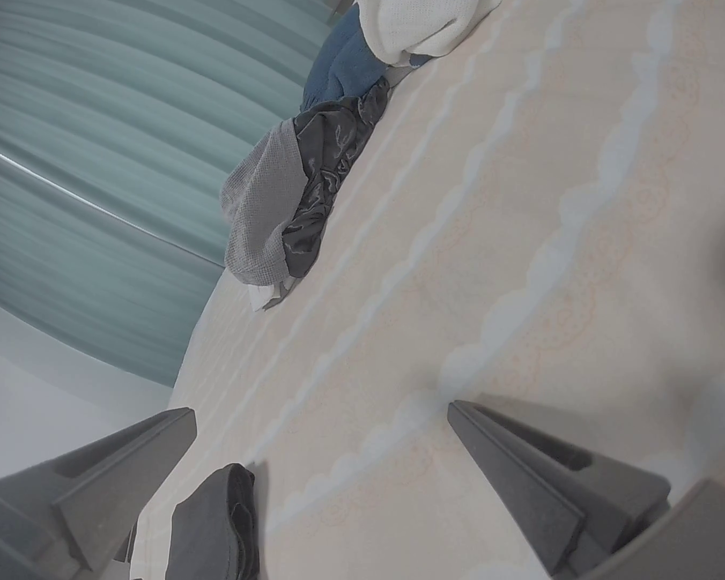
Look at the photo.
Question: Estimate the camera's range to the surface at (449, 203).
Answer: ~0.161 meters

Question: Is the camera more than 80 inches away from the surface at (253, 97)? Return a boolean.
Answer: false

